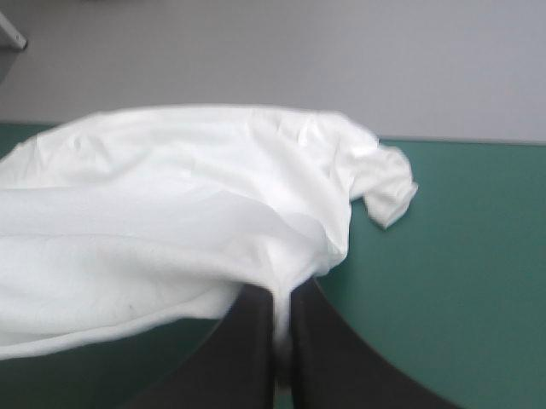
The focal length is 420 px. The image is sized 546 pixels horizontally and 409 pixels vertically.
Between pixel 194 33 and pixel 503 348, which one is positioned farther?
pixel 194 33

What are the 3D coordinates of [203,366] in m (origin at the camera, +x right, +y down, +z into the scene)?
(-0.012, 0.031, 0.071)

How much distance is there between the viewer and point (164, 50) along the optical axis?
0.592 meters

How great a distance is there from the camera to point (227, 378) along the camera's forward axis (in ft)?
0.220

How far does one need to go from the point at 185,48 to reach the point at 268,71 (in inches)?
5.17

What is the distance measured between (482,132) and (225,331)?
1.412ft

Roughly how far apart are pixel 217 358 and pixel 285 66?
49.9 cm

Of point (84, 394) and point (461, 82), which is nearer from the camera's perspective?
point (84, 394)

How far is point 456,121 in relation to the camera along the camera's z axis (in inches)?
17.82

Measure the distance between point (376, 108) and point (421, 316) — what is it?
0.231 meters

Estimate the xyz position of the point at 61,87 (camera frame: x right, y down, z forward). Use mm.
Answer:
(-293, -136, 592)

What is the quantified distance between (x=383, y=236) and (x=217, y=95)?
27.4 cm

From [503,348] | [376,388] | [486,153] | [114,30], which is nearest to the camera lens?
[376,388]

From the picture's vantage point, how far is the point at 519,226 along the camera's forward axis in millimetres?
387

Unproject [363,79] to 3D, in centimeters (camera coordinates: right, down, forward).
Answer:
(10.9, -12.6, 50.4)

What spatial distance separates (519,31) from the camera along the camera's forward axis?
49.6cm

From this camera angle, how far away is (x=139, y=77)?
1.887 feet

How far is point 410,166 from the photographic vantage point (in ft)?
1.422

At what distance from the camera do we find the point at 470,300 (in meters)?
0.364

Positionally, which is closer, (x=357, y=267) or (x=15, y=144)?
(x=357, y=267)

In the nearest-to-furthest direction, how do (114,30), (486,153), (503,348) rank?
1. (503,348)
2. (486,153)
3. (114,30)

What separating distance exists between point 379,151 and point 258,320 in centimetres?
37.1

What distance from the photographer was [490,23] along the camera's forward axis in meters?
0.510
